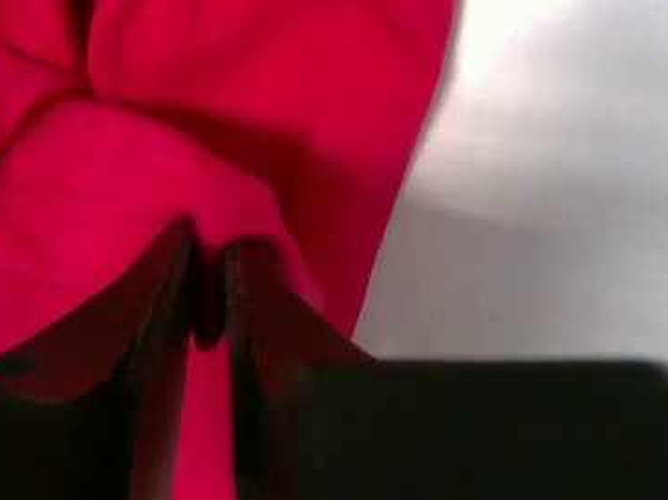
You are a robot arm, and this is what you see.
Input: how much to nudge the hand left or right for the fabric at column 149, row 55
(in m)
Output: 0.018 meters to the left.
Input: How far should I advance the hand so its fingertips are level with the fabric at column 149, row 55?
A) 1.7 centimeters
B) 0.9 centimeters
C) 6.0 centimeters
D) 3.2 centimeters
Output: C)
